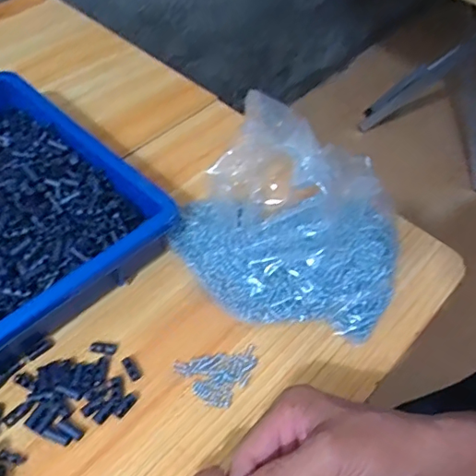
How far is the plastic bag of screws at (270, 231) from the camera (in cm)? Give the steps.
Edges: (189, 204), (385, 310)
True size ≈ 18.9 cm
Size in the image = √((385 - 189)² + (310 - 204)²) = 223 px
Focal length ≈ 520 px
Distance = focal length × true size / size in the image = 520 × 18.9 / 223 = 44.1 cm
